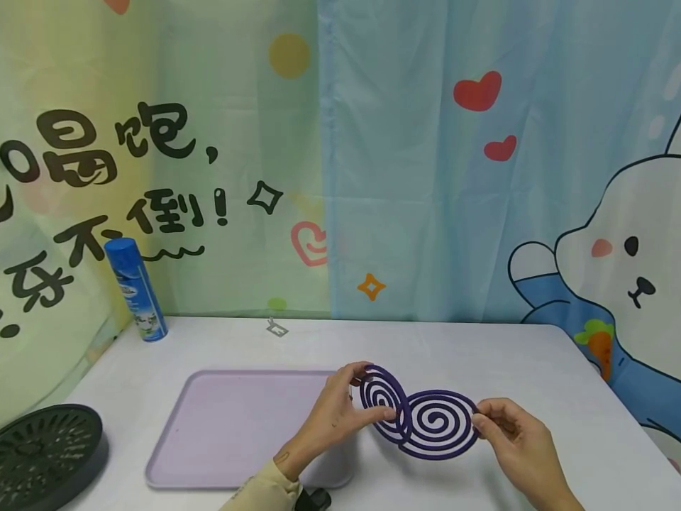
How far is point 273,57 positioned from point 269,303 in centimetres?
54.8

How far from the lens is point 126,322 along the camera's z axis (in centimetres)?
76.1

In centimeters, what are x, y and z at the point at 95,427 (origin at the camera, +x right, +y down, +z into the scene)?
(-35.9, 28.1, 51.4)

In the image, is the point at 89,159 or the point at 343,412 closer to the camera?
the point at 343,412

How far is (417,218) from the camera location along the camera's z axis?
0.677 meters

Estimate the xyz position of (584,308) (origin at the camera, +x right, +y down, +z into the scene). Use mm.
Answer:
(505, 123, 723)

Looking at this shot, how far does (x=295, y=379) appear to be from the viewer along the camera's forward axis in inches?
25.78

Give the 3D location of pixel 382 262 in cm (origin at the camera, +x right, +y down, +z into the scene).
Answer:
(8.9, 1.7, 74.0)

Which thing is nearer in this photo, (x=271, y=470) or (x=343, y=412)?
(x=271, y=470)

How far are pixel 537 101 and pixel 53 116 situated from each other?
745 millimetres

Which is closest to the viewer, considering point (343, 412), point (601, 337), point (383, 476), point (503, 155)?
point (343, 412)

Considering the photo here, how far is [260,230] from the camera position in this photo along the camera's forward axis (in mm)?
725

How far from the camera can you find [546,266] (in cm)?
72.3

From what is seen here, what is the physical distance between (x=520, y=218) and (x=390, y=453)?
53.1cm

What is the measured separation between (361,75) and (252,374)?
1.966 ft

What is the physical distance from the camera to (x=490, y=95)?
575 millimetres

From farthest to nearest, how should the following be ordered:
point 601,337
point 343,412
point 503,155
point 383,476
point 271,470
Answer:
point 601,337 > point 503,155 > point 383,476 > point 343,412 > point 271,470

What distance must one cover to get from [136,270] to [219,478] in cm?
41.4

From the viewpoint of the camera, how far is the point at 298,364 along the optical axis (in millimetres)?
686

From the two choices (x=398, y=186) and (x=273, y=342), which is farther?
(x=273, y=342)

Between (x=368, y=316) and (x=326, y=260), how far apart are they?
190 millimetres

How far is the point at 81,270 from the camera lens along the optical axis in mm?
615

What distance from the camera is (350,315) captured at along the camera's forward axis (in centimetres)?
82.3
